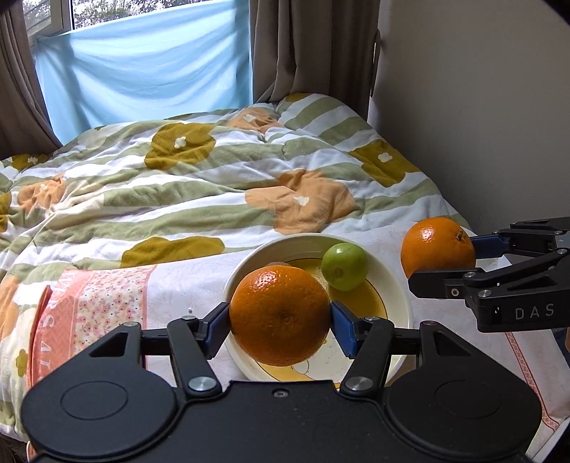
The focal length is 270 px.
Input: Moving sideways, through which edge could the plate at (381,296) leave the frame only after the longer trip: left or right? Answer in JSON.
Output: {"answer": "left"}
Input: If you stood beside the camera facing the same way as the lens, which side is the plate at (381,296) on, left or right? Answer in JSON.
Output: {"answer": "right"}
